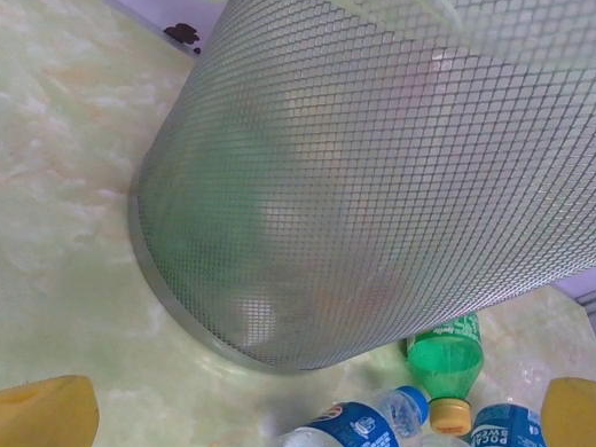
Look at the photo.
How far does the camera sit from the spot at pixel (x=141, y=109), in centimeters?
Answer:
34.7 centimeters.
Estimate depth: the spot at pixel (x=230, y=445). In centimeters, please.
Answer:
25.4 centimeters.
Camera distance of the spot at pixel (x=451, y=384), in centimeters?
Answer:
34.7 centimeters.
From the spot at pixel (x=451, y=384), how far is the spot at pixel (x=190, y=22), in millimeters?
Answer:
400 millimeters.
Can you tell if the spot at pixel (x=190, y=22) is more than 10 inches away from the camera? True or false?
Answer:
True.
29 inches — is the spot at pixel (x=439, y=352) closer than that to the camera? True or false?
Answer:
True.
